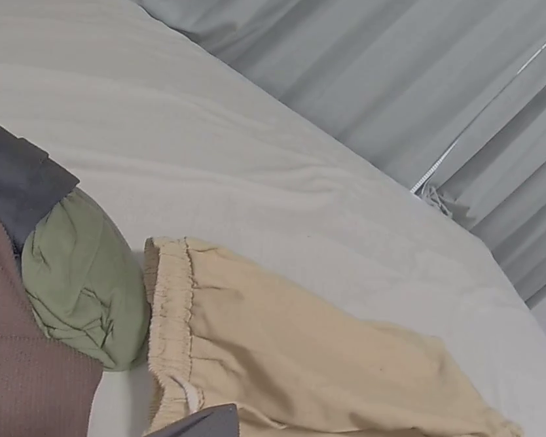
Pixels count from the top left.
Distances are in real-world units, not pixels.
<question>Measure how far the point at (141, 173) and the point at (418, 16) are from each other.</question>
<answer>39.4 inches</answer>
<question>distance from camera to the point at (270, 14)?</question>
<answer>39.2 inches</answer>
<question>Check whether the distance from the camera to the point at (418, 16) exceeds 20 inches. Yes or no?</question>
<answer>yes</answer>
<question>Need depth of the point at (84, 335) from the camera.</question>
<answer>9.3 inches</answer>
